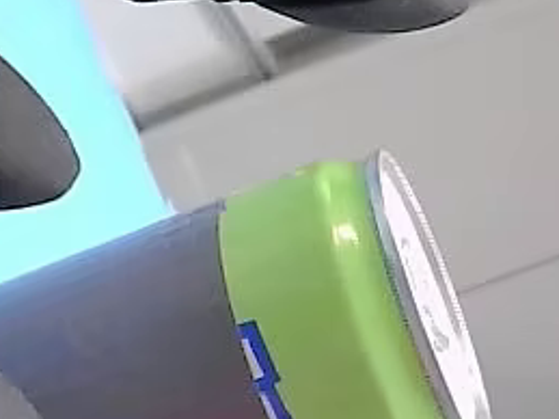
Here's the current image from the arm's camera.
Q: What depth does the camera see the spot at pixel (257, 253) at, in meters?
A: Looks like 0.215m.
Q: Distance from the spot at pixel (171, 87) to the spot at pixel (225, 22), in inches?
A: 6.1in
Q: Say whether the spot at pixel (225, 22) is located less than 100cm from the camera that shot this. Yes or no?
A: no
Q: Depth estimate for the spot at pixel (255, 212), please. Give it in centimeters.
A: The depth is 22.1cm.
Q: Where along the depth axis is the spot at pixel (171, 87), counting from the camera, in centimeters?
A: Roughly 263.7cm.
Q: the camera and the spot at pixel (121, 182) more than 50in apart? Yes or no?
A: no
